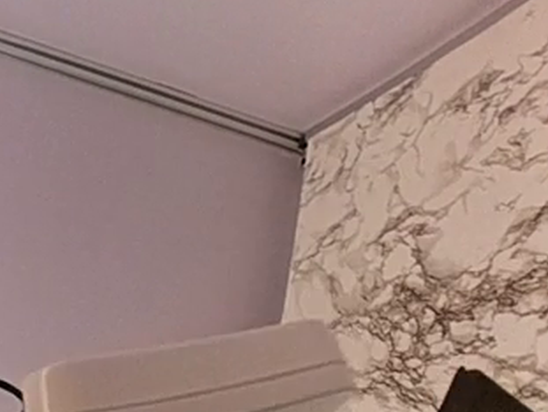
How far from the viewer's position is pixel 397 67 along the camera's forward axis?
0.814 metres

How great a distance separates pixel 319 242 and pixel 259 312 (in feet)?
0.596

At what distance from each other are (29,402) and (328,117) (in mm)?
912

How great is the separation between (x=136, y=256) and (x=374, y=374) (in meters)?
0.418

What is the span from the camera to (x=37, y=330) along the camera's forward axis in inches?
32.35

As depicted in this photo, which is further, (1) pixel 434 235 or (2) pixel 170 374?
(1) pixel 434 235

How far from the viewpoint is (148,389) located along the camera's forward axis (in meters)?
0.086

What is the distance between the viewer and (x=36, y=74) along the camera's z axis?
895 mm

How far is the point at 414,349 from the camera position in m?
0.634

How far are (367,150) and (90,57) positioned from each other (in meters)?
0.454

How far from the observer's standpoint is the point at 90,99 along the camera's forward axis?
93.2cm

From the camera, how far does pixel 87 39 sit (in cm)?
85.8

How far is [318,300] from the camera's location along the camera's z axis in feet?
2.758

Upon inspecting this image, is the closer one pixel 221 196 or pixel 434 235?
pixel 434 235

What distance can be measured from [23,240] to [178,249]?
0.242 m

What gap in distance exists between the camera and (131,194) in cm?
93.2

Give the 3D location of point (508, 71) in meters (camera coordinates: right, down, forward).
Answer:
(0.252, -0.134, 0.605)

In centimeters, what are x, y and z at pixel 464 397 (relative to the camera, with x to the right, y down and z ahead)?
(3.5, 3.5, 10.3)

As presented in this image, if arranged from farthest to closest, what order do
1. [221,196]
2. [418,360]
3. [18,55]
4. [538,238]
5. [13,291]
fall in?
[221,196] > [18,55] > [13,291] > [418,360] > [538,238]

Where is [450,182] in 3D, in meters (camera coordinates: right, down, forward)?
(0.196, -0.022, 0.658)

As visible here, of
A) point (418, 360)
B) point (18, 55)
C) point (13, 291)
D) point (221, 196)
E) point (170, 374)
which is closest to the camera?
point (170, 374)

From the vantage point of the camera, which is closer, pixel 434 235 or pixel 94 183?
pixel 434 235

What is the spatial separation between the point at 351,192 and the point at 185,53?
1.028 ft
